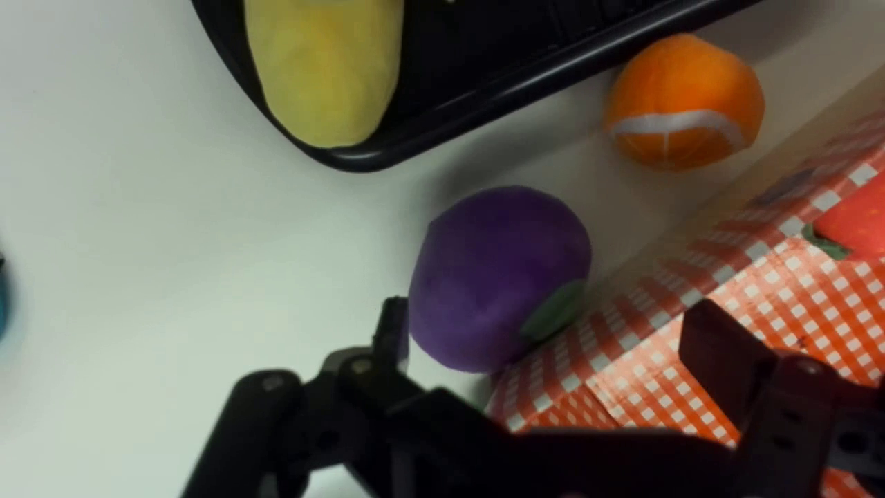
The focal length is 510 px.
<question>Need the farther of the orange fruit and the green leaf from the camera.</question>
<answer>the green leaf</answer>
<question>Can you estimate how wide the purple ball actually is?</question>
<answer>6.5 cm</answer>
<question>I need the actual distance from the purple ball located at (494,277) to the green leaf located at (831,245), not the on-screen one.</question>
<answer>13.7 cm</answer>
